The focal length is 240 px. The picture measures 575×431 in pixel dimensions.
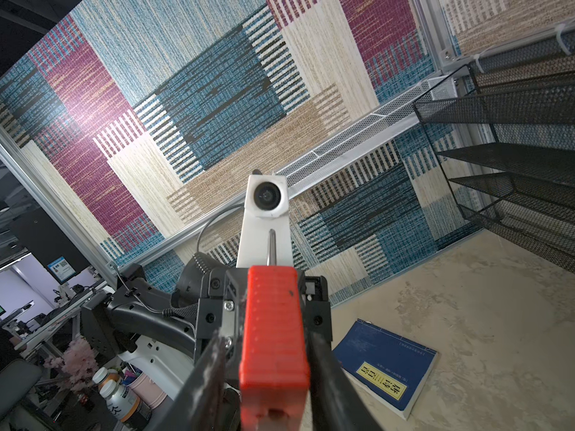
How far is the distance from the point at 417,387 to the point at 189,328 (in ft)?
1.323

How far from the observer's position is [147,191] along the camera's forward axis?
2.086 ft

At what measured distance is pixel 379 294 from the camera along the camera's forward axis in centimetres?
67.4

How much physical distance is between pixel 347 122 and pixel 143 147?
53.0cm

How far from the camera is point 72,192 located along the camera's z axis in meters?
0.619

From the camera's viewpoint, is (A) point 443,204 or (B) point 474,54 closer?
(B) point 474,54

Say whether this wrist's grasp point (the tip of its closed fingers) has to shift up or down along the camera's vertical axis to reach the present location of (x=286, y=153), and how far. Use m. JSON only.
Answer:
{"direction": "up", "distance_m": 0.203}

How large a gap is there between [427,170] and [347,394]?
0.731 meters

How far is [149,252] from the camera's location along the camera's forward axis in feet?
2.198

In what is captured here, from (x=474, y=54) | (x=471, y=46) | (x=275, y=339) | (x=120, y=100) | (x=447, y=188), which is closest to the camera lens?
(x=275, y=339)

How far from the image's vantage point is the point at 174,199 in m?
0.650

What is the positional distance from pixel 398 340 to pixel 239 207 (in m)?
0.475

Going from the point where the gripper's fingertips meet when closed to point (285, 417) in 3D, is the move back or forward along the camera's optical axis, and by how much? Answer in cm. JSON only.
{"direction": "back", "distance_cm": 1.7}

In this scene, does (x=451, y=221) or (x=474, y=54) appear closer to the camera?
(x=474, y=54)

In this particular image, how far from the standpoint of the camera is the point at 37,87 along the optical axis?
0.538m

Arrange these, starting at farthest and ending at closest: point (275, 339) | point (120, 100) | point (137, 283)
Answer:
point (120, 100) > point (137, 283) > point (275, 339)

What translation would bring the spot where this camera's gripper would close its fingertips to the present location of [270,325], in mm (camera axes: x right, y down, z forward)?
(3, -14, -12)

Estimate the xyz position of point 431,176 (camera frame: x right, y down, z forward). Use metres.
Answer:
(0.386, -0.099, 0.692)

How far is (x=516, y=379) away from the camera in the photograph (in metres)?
0.405

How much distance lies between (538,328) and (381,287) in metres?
0.295

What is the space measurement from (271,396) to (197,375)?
2.2 cm

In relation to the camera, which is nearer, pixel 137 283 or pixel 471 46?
pixel 137 283

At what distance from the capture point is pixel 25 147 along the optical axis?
57.6 cm

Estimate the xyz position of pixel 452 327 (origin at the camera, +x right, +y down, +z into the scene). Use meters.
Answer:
(0.325, 0.208, 0.514)

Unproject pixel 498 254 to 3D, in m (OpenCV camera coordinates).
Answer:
(0.478, 0.082, 0.600)

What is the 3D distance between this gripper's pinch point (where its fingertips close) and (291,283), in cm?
2.6

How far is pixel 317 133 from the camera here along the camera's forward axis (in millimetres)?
631
